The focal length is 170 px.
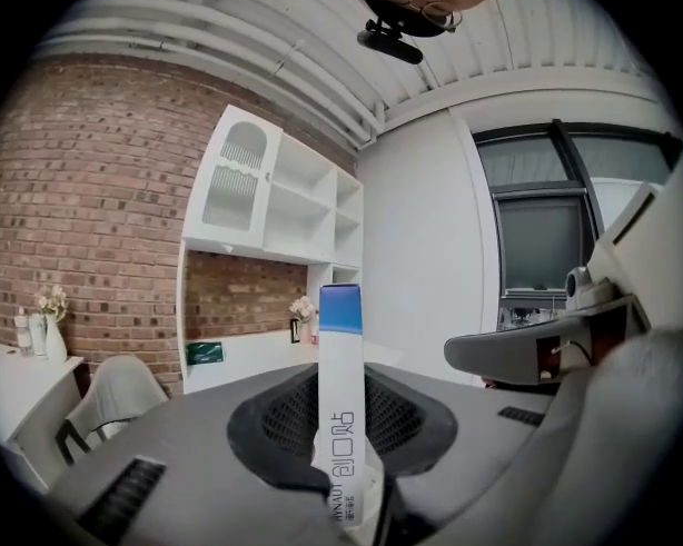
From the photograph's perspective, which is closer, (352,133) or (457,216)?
(457,216)

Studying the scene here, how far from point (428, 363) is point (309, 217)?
52.98 inches

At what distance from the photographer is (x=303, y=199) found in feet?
2.846

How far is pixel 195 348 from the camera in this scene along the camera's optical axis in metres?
0.554

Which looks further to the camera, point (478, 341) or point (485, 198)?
point (485, 198)

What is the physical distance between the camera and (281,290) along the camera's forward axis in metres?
1.067

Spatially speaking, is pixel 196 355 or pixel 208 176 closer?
pixel 208 176

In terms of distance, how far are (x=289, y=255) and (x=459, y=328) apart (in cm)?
115.2

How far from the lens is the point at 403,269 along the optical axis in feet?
4.253

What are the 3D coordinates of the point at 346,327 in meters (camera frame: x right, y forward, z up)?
(0.003, 0.086, -0.029)

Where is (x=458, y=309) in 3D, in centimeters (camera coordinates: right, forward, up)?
(78.8, 98.4, -24.4)

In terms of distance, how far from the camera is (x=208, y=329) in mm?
721

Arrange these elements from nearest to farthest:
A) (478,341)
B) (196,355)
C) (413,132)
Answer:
(478,341) → (196,355) → (413,132)

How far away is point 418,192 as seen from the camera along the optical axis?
124.1 centimetres

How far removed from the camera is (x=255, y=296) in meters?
0.930

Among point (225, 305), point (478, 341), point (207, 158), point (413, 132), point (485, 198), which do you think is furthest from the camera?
point (413, 132)

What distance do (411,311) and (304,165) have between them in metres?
1.287

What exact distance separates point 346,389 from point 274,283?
1.047 meters

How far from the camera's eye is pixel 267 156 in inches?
25.74

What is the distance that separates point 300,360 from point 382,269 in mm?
986

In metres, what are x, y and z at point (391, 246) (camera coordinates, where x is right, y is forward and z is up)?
(0.421, 1.389, 0.228)

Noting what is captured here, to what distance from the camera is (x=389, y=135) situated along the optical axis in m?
1.456

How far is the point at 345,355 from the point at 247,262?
0.994 m
